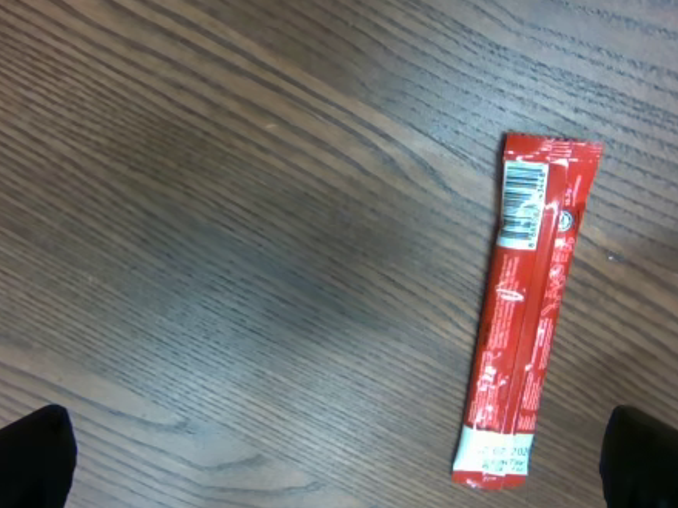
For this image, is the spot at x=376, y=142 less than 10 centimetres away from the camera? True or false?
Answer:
False.
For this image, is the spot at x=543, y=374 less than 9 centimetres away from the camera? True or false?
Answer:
False.
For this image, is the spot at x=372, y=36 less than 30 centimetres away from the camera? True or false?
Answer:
True.
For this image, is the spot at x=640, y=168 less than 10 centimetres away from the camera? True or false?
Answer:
False.
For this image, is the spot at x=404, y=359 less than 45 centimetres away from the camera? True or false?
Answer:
True.
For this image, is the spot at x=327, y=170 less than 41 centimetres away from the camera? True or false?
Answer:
True.
